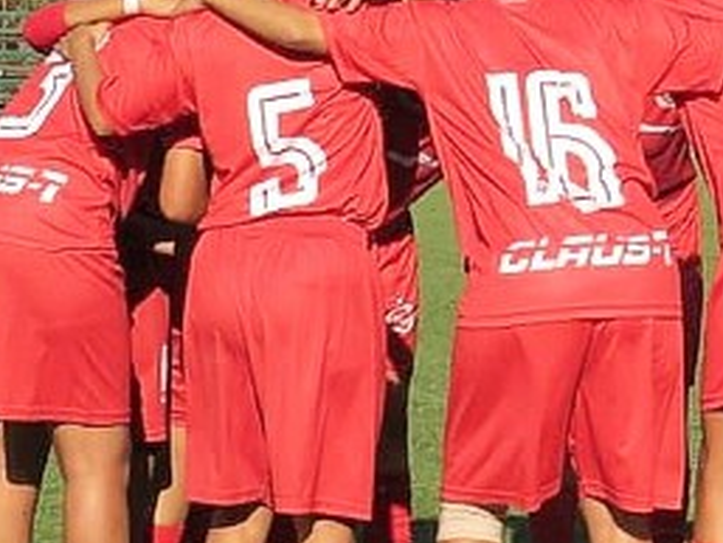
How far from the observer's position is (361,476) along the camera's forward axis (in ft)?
19.2

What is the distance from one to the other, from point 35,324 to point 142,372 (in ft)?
2.25

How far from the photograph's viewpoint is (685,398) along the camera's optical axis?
5838mm

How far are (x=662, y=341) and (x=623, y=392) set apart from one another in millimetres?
133

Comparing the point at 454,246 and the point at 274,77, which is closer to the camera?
the point at 274,77

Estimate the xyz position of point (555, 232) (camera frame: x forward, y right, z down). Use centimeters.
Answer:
(559, 40, -8)

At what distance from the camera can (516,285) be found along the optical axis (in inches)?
220

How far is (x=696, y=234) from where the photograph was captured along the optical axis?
7472mm

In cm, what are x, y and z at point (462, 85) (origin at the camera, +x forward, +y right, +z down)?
(565, 21, -38)

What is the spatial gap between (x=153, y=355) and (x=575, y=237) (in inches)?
61.4

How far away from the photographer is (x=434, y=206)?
2531cm

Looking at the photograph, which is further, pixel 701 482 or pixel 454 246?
pixel 454 246

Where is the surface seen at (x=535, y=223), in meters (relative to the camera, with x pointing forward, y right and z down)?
(5.61, 0.36, -0.10)

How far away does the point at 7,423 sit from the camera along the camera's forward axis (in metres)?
6.35

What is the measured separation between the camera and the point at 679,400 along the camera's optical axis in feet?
18.9

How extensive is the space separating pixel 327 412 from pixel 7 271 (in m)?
0.84

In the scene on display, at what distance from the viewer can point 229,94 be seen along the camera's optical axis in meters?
5.79

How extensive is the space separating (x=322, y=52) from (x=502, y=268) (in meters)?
0.58

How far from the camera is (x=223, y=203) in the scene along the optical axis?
5857mm

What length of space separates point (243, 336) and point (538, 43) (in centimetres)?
87

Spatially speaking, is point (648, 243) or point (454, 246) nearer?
point (648, 243)
